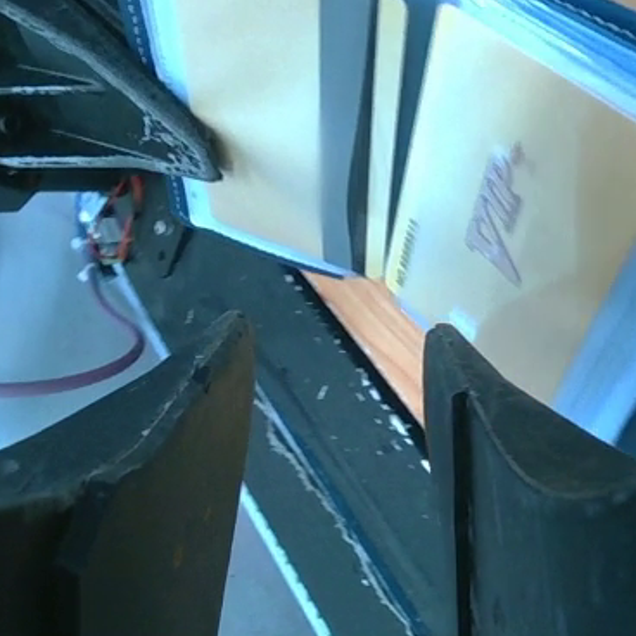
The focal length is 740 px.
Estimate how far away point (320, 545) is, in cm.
36.5
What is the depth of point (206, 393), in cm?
10.5
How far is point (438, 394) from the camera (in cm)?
11.2
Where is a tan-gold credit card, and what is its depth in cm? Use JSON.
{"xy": [538, 175], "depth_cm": 15.3}
